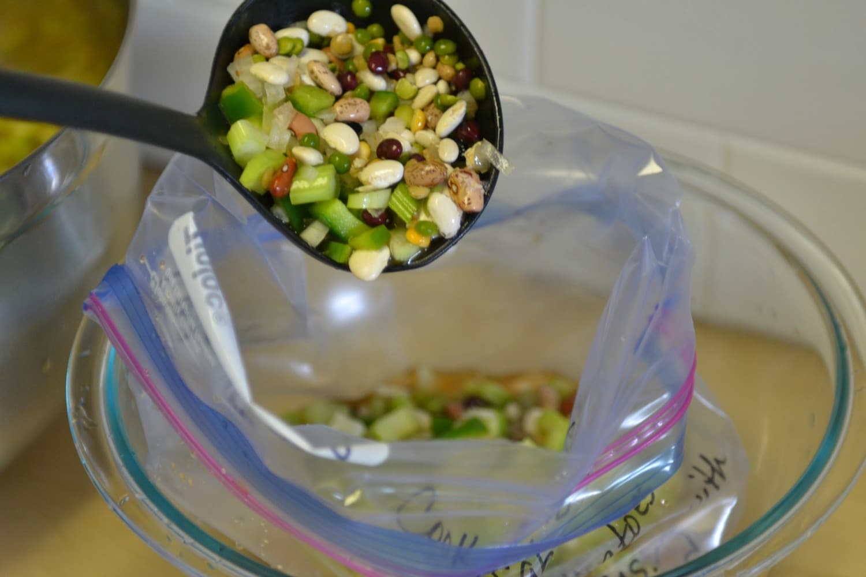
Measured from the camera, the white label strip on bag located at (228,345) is four hundred eight millimetres away.
